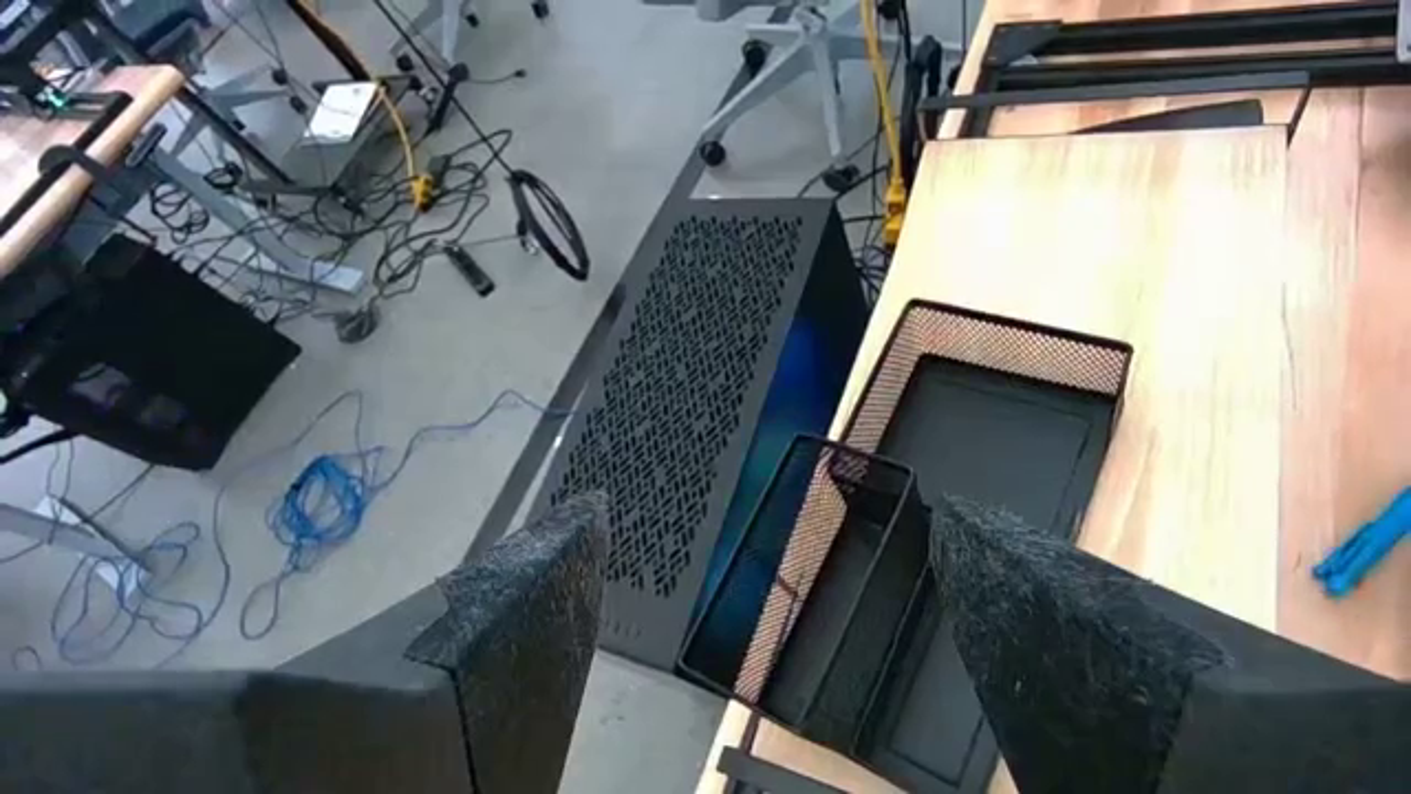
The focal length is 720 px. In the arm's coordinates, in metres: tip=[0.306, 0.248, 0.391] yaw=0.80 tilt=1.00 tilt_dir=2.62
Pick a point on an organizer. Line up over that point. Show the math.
Organizer: pixel (968, 477)
Where the gripper would land: (946, 757)
Error right in the image ≈ 0.034 m
Error up in the image ≈ 0.125 m
Image right, in the arm's axes = (cos(yaw), sin(yaw)) = (cos(0.80), sin(0.80)) = (0.697, 0.717)
Image up, in the arm's axes = (-sin(yaw), cos(yaw)) = (-0.717, 0.697)
Move = error right × image right + error up × image up = 0.034 × (0.697, 0.717) + 0.125 × (-0.717, 0.697) = (-0.066, 0.112) m
New position = tip + move = (0.306, 0.248) + (-0.066, 0.112) = (0.240, 0.360) m
Distance to move = √((-0.066)² + 0.112²) = 0.130 m
Already lined up (within 0.02 m)? 0.130 ≥ 0.02, so no
